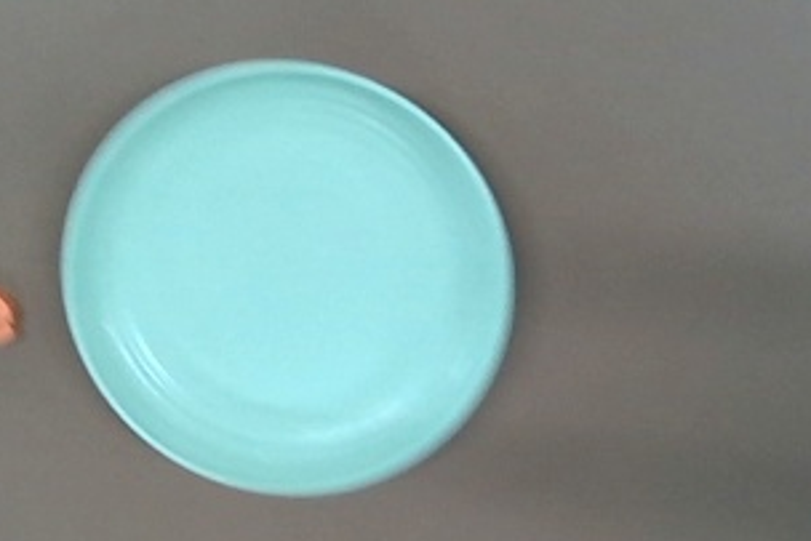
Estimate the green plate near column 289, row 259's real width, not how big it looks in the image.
~19.9 cm
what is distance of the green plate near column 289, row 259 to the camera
~47.3 cm
